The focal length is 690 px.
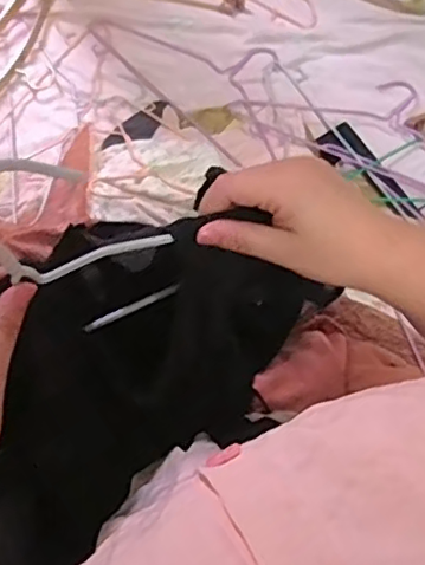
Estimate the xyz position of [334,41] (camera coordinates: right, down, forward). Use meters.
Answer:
(0.185, -0.369, 1.067)

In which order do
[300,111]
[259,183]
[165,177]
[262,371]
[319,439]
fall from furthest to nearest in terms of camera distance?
[300,111], [165,177], [262,371], [259,183], [319,439]

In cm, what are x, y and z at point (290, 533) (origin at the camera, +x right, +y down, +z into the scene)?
(2.6, 8.5, 24.0)

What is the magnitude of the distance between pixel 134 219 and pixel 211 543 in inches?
25.65

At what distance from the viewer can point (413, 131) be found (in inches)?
40.43

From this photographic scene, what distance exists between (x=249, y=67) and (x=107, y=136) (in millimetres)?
243

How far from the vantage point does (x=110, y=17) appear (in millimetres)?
1083

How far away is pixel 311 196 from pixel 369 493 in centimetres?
19.1

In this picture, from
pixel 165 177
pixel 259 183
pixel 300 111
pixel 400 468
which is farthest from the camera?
pixel 300 111

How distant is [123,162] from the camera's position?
90.9 cm

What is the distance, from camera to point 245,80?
104.0 cm

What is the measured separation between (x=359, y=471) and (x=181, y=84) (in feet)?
2.91

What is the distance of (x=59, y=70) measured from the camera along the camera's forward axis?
3.453ft

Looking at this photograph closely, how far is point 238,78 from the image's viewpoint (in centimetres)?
104.2

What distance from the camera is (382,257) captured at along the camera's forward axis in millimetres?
397

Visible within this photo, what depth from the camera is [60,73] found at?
41.34 inches

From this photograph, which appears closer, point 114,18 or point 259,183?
point 259,183

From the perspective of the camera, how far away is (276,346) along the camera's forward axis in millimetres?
820

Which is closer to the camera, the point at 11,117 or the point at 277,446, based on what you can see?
the point at 277,446

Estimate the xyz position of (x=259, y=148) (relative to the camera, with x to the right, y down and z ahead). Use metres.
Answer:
(0.066, -0.191, 0.989)

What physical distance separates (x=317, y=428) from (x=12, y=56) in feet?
3.13

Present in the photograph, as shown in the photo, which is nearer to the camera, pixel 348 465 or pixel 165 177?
pixel 348 465

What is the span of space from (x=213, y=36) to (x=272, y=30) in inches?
3.66
